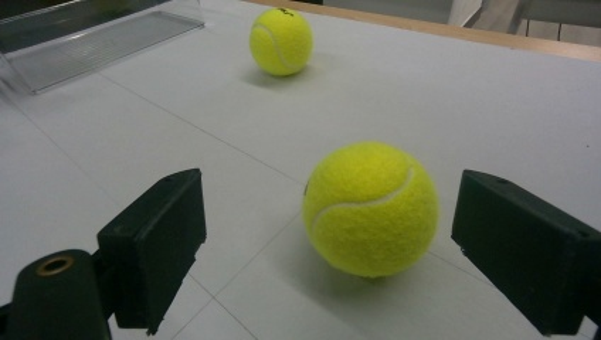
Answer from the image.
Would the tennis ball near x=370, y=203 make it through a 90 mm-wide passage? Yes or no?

Yes

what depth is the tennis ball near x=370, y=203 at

5 in from the camera.

